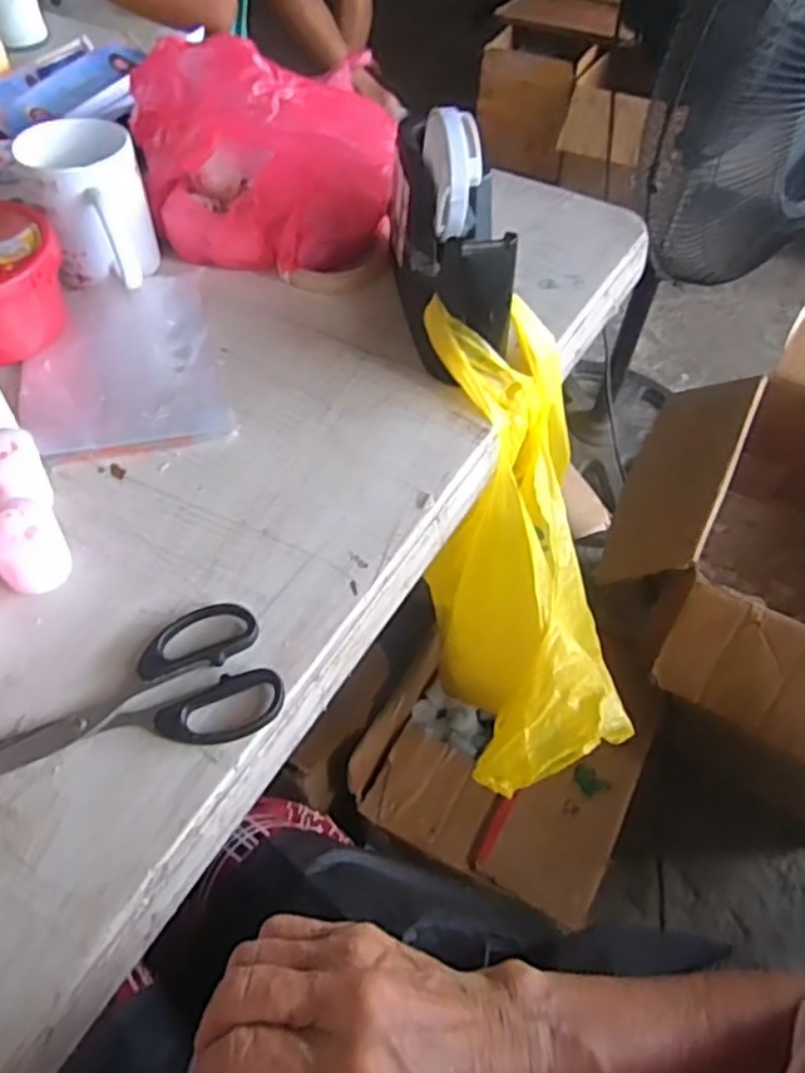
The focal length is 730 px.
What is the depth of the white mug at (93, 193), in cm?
54.0
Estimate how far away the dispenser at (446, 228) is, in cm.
50.3
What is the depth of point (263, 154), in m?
0.537
